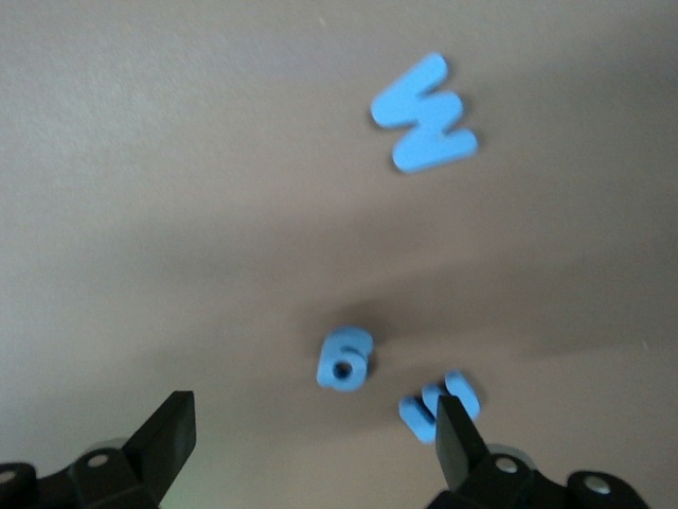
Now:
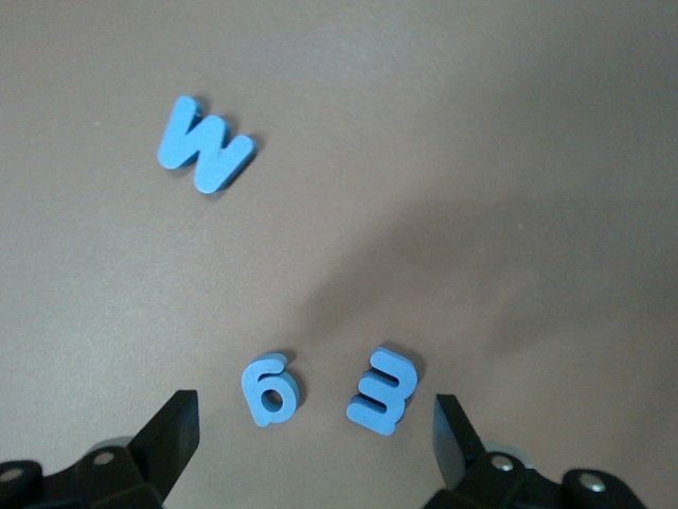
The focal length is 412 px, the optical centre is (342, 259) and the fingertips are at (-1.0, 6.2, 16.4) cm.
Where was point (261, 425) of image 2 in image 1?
[320, 384]
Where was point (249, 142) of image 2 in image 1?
[473, 143]
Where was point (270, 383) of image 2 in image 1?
[350, 357]
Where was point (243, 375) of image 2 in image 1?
[329, 336]
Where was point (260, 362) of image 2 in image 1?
[350, 334]
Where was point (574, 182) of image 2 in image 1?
out of view
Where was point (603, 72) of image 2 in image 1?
out of view
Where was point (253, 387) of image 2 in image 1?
[333, 351]
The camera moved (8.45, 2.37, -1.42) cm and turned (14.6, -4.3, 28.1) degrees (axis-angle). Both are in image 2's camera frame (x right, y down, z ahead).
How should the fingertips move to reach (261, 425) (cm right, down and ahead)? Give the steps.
Match in image 1: (320, 384)
Lens distortion: small
Corrected for the turn = (320, 384) rotated by (-14.6, 4.3, -28.1) degrees = (446, 495)
Shift in x = 446 - 261 = 185 px
Pixels from centre = 446 - 342 = 104 px
Depth = (focal length * move right - pixels from centre * move ahead) / shift = (412 * 8.45 - 104 * (-1.42)) / 185 = (3481.4 - (-147.68)) / 185 = 3629.08 / 185 = 19.6 cm
Right of the camera = (x - centre x) * depth / focal length = (261 - 342) * 19.6 / 412 = -3.9 cm
Down from the camera = (y - centre y) * depth / focal length = (425 - 259) * 19.6 / 412 = 7.9 cm
Offset = (right, down, depth) - fingertips = (-3.9, 7.9, 19.6) - (-1.0, 6.2, 16.4) = (-2.9, 1.7, 3.2) cm
Between the fingers? no
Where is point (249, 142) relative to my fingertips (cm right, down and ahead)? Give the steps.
Match in image 1: (473, 143)
Lens distortion: small
Corrected for the turn = (473, 143) rotated by (-14.6, 4.3, -28.1) degrees = (455, 193)
Shift in x = 455 - 249 = 206 px
Pixels from centre = 455 - 342 = 113 px
Depth = (focal length * move right - pixels from centre * move ahead) / shift = (412 * 8.45 - 113 * (-1.42)) / 206 = (3481.4 - (-160.46)) / 206 = 3641.86 / 206 = 17.7 cm
Right of the camera = (x - centre x) * depth / focal length = (249 - 342) * 17.7 / 412 = -4.0 cm
Down from the camera = (y - centre y) * depth / focal length = (142 - 259) * 17.7 / 412 = -5.0 cm
Offset = (right, down, depth) - fingertips = (-4.0, -5.0, 17.7) - (-1.0, 6.2, 16.4) = (-3.0, -11.2, 1.3) cm
Between the fingers? no
